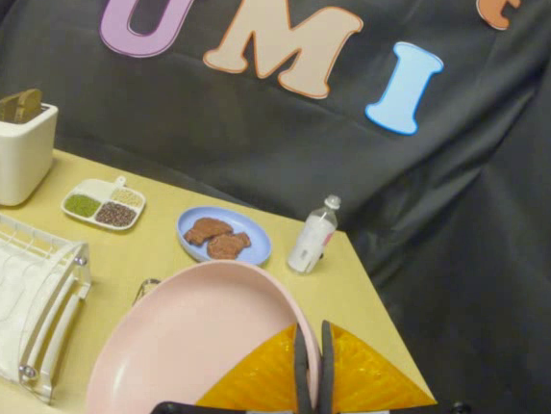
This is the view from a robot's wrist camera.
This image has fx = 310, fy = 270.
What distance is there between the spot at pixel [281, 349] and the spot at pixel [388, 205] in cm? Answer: 91.4cm
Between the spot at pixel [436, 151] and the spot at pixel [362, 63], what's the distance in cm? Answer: 38.3cm
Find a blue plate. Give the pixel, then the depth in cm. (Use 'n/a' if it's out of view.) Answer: [254, 230], 71.6cm
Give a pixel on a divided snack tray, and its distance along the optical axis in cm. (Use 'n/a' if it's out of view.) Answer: [105, 204], 61.3cm
